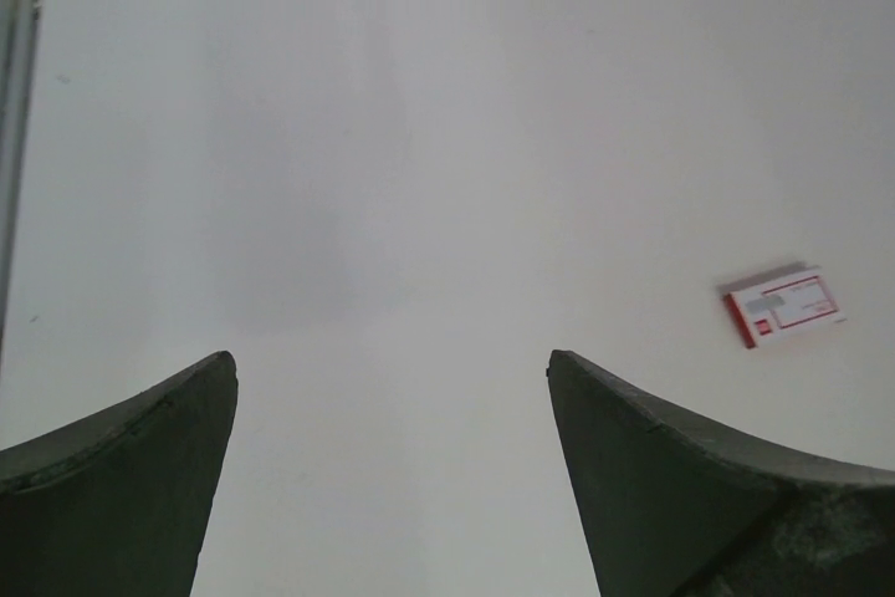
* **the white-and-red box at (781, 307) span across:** 40 mm
